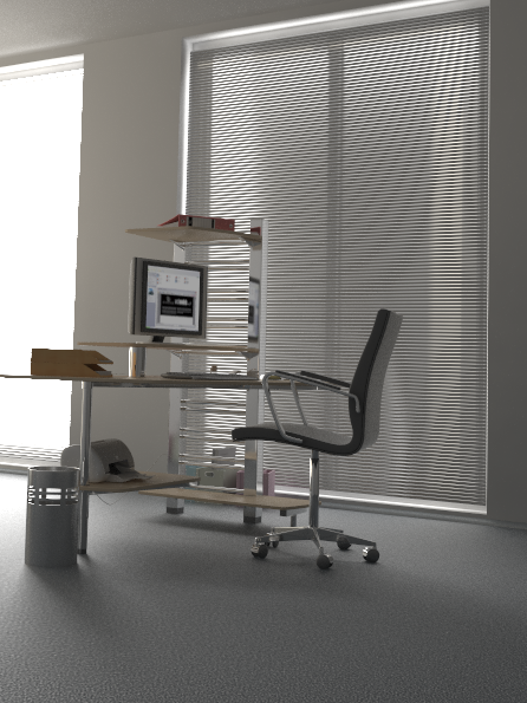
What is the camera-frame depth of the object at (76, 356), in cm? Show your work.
Edge pixels: (31, 359), (110, 360)
Physical size parallel to the image plane ~ 34.8 cm
Apparent size = sqrt((110 - 31)**2 + (360 - 359)**2) = 79 px
Focal length ~ 1050 px
Depth = focal length * physical size / apparent size = 1050 * 34.8 / 79 = 462.5 cm
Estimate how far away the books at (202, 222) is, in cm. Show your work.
Edge pixels: (159, 225), (235, 229)
Physical size parallel to the image plane ~ 39.4 cm
Apparent size = sqrt((235 - 159)**2 + (229 - 225)**2) = 76 px
Depth = focal length * physical size / apparent size = 1050 * 39.4 / 76 = 544.3 cm
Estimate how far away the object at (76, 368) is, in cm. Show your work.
Edge pixels: (30, 367), (111, 372)
Physical size parallel to the image plane ~ 35.1 cm
Apparent size = sqrt((111 - 30)**2 + (372 - 367)**2) = 81 px
Depth = focal length * physical size / apparent size = 1050 * 35.1 / 81 = 455.0 cm
